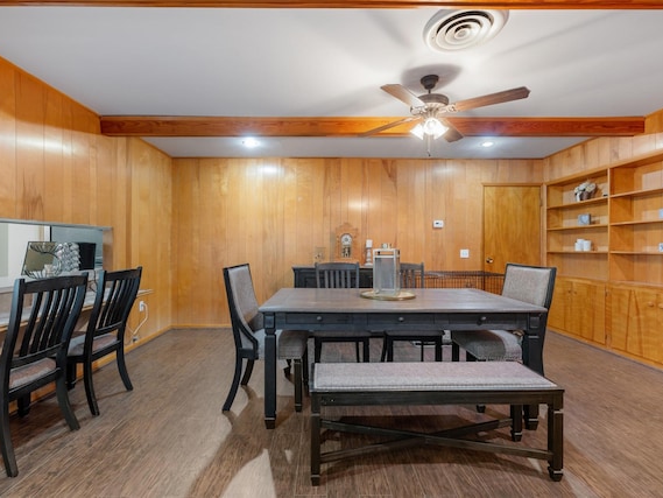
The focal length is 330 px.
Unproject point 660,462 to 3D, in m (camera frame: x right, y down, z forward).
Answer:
(1.71, 1.11, 1.76)

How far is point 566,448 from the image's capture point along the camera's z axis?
188 centimetres

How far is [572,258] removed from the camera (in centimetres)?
443

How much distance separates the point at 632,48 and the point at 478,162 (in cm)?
261

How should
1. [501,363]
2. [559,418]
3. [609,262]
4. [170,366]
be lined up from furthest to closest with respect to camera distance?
[609,262], [170,366], [501,363], [559,418]

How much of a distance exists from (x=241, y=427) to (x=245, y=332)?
0.57 meters

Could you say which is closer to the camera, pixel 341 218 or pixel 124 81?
pixel 124 81

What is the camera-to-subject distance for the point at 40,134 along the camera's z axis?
8.22 feet

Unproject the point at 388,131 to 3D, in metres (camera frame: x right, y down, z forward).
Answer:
(0.57, -1.19, 3.36)

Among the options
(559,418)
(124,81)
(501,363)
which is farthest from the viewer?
(124,81)

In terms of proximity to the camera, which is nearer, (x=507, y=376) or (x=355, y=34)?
(x=507, y=376)

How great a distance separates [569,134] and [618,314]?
6.17ft

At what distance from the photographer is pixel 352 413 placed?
2210mm

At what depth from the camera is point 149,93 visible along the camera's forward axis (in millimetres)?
2733

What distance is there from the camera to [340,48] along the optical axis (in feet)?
6.94

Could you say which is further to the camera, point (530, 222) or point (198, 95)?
point (530, 222)

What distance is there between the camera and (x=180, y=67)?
2321 millimetres

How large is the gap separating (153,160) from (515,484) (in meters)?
4.55

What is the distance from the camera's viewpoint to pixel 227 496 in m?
1.50

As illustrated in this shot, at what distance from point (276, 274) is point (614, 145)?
422 centimetres

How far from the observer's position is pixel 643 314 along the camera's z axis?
3.15m

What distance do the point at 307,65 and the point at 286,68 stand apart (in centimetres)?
15

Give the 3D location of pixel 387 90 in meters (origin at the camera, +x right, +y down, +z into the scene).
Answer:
(0.35, -1.00, 2.10)
